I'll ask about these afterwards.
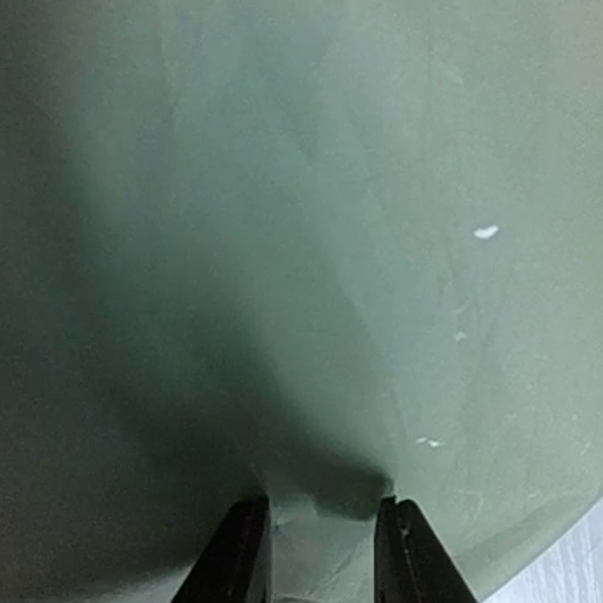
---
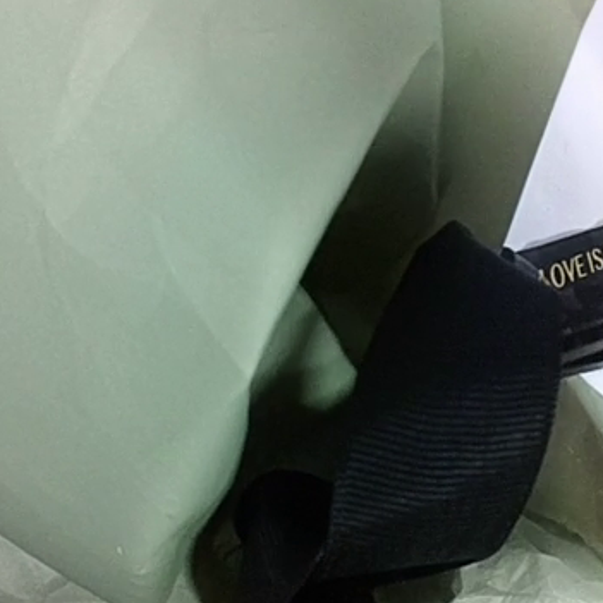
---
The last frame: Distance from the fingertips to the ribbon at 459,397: 48 millimeters.
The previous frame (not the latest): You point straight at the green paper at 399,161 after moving 12 millimeters to the right and 51 millimeters up.
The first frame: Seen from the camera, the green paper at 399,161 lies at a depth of 105 millimeters.
